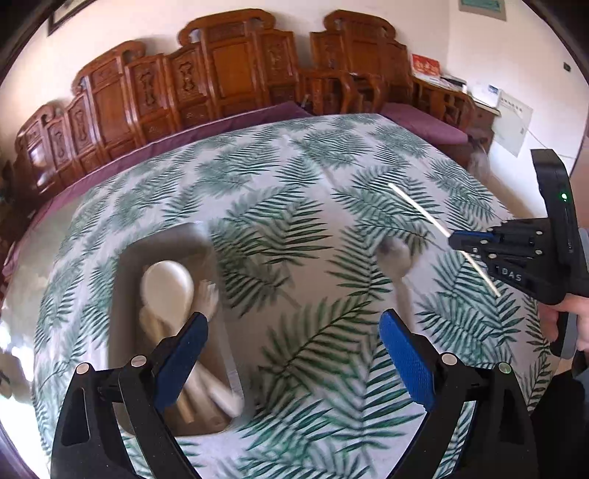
The vector from the surface at x=311, y=442 to the pale ladle near x=168, y=284 has a length of 201 mm.
The distance between the lens and the pale ladle near x=168, y=284 is 204 mm.
The distance separating the surface at x=357, y=193 and the surface at x=149, y=84 is roughly 1238 mm.
Relative to the camera, the surface at x=357, y=193 sits at a depth of 336 mm.
The camera is separated from the surface at x=243, y=304 by 227 mm.
The nearer to the camera, of the surface at x=311, y=442 and the surface at x=169, y=158, is the surface at x=311, y=442.
